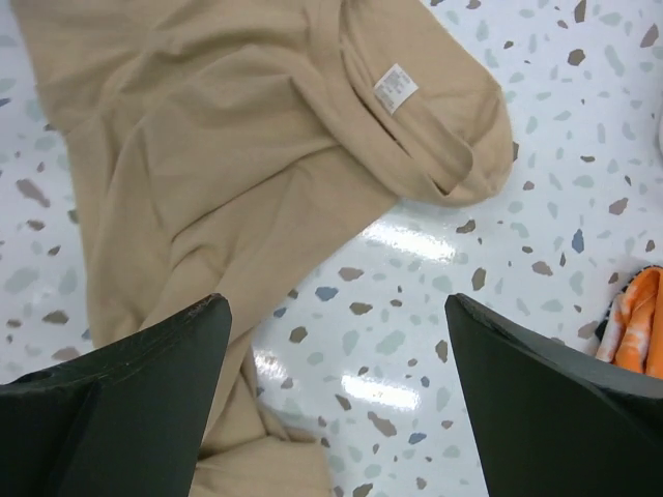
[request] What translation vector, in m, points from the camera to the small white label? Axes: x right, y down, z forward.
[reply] 0.046, -0.140, 0.340
